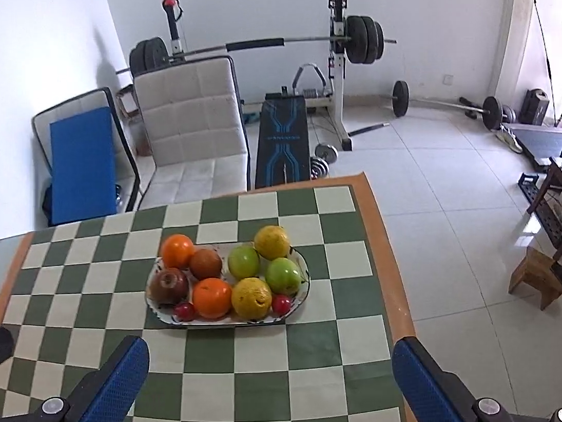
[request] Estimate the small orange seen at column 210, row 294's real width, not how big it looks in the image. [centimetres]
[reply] 5.7
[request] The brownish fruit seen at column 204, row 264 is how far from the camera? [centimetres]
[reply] 49.4
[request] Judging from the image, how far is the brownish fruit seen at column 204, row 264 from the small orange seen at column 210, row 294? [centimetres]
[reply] 6.0
